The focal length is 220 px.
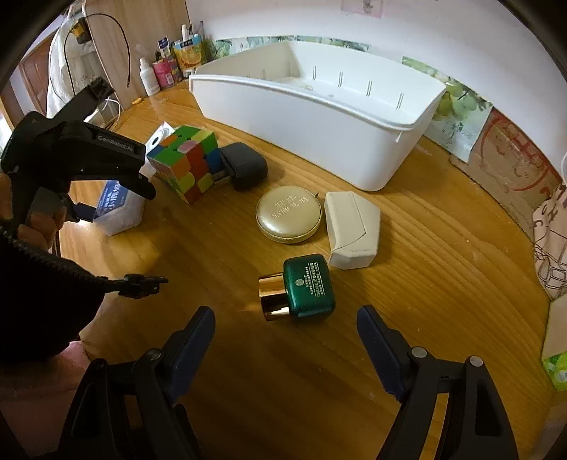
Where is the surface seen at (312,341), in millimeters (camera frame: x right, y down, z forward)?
(17, 63, 140)

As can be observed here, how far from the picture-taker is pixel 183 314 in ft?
0.50

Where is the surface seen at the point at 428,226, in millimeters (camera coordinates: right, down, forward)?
(134, -22, 175)

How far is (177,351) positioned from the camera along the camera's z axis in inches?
2.84

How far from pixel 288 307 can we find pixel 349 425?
0.10 meters

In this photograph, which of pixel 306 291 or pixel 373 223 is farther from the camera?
pixel 373 223

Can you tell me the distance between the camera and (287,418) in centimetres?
11.6

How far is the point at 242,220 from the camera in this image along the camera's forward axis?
0.615ft

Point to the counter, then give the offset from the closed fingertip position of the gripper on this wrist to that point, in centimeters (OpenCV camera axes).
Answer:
(442, 247), offset (14.3, -3.9, 3.6)

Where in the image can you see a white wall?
[407,32]

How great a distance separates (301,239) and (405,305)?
97mm

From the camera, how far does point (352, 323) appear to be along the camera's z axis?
0.472 ft

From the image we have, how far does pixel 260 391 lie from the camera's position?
12.6 centimetres

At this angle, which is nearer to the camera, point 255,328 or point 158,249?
point 255,328

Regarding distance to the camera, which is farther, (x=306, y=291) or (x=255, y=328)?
(x=255, y=328)

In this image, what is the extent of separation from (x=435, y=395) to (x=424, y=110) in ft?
0.62

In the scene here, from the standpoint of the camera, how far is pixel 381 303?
0.15 m

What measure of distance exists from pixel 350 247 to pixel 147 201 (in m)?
0.22

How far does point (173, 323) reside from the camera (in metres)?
0.15
